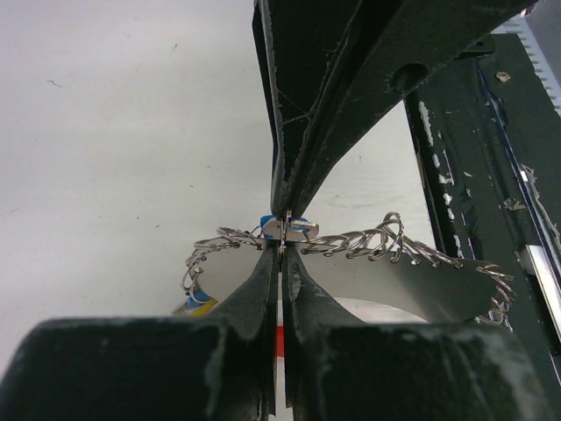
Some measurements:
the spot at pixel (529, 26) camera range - 33.2 cm
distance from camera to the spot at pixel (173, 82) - 30.0 cm
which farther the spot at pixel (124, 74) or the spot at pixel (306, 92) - the spot at pixel (124, 74)
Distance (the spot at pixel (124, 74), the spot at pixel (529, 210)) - 34.6 cm
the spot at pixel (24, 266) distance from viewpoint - 22.3 cm
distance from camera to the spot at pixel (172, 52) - 31.7 cm
